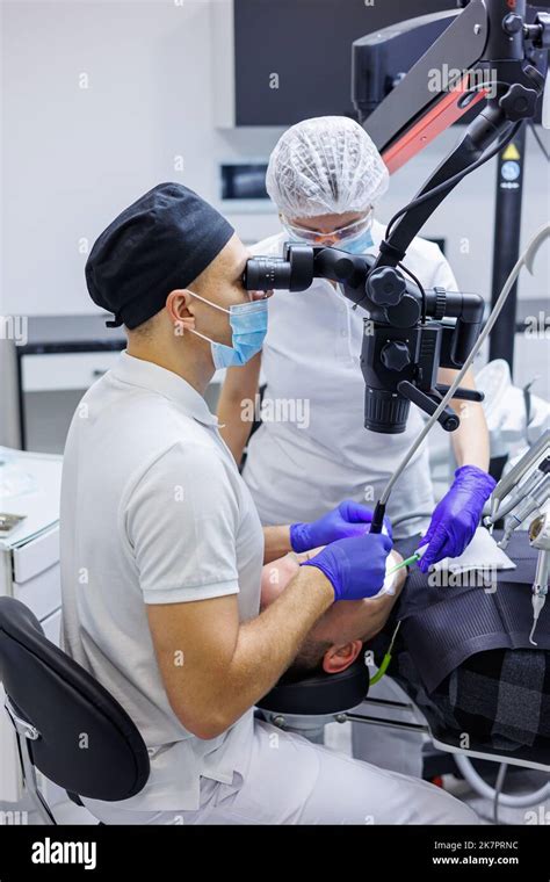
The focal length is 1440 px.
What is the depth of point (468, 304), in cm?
224.4
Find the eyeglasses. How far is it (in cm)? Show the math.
Location: (332, 235)
Endpoints: (289, 233), (370, 224)
Size in the image = √((370 - 289)² + (233 - 224)²) = 81 px
True size ≈ 14.8 cm
Depth = focal length × true size / size in the image = 1440 × 14.8 / 81 = 263.1 cm
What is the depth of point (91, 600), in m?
2.28
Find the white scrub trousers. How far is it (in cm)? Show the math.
Location: (310, 789)
Endpoints: (94, 807), (477, 817)
Size in the image = √((477 - 94)² + (817 - 807)²) = 383 px
True size ≈ 62.6 cm
Depth = focal length × true size / size in the image = 1440 × 62.6 / 383 = 235.4 cm
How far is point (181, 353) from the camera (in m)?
2.28
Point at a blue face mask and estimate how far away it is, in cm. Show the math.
Location: (240, 333)
Endpoints: (219, 369), (254, 301)
Size in the image = √((254 - 219)² + (369 - 301)²) = 76 px
True size ≈ 12.4 cm
Depth = focal length × true size / size in the image = 1440 × 12.4 / 76 = 234.9 cm
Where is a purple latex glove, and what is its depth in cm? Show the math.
Location: (456, 515)
Endpoints: (426, 571), (482, 469)
Size in the image = √((482 - 426)² + (571 - 469)²) = 116 px
True size ≈ 20.1 cm
Depth = focal length × true size / size in the image = 1440 × 20.1 / 116 = 249.5 cm
